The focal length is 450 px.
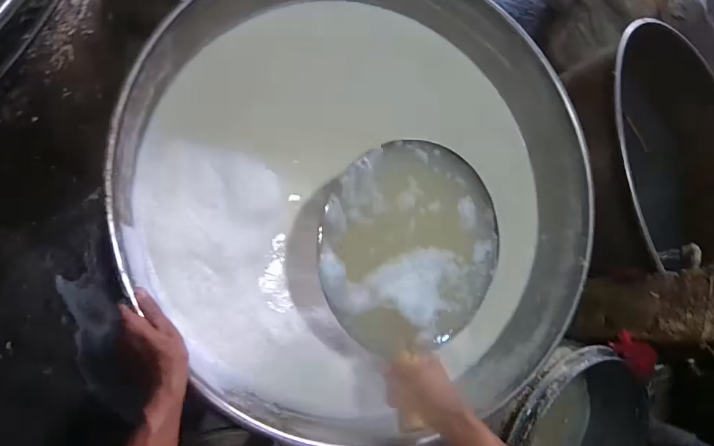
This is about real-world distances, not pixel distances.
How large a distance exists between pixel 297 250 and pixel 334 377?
21.6 centimetres

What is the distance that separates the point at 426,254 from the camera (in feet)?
2.000

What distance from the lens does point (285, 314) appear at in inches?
26.95

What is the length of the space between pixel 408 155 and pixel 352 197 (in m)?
0.102

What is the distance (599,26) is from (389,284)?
1.600 metres

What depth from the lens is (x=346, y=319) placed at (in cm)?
55.8

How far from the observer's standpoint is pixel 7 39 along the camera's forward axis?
0.428 meters

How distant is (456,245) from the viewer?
0.631m

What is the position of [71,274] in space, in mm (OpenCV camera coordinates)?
(-810, 160, 1095)

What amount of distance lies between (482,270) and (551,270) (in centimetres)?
22.0

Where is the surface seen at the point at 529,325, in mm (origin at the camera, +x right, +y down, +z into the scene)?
(312, 186, 756)

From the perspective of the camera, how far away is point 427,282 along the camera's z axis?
610 millimetres

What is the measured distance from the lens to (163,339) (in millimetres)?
457

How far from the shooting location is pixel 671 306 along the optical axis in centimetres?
70.6

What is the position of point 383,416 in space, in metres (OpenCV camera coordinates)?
(0.052, 0.350, 0.759)

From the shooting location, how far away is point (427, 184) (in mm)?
616
